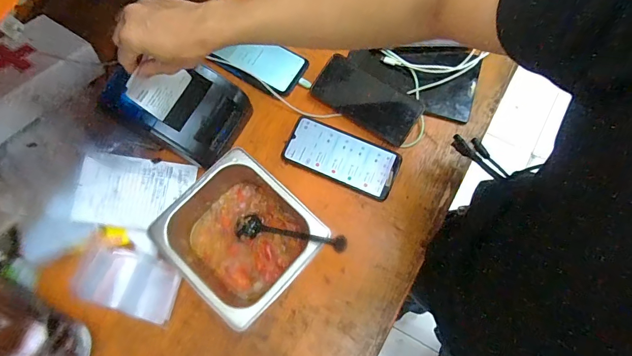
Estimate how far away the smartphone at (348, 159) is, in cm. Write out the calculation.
Edges: (290, 135), (394, 179)
Actual span across the view ≈ 17.1 cm
Span in pixels = √((394 − 290)² + (179 − 135)²) = 113 px
Focal length ≈ 380 px
Depth = focal length × actual span ÷ span in pixels = 380 × 17.1 ÷ 113 = 57.5 cm
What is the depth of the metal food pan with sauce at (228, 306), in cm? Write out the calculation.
Edges: (190, 187), (288, 287)
Actual span across the view ≈ 18.6 cm
Span in pixels = √((288 − 190)² + (287 − 187)²) = 140 px
Depth = focal length × actual span ÷ span in pixels = 380 × 18.6 ÷ 140 = 50.5 cm
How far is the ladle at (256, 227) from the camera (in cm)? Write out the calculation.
Edges: (236, 224), (347, 240)
Actual span across the view ≈ 13.9 cm
Span in pixels = √((347 − 236)² + (240 − 224)²) = 112 px
Depth = focal length × actual span ÷ span in pixels = 380 × 13.9 ÷ 112 = 47.2 cm
